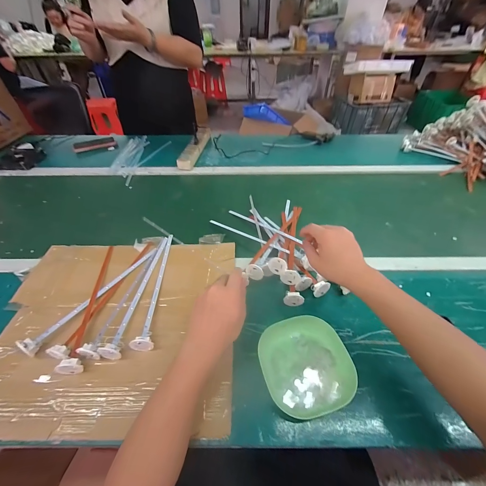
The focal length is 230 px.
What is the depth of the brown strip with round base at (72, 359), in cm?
47.2
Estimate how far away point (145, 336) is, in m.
0.482
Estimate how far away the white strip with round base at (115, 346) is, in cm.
49.0
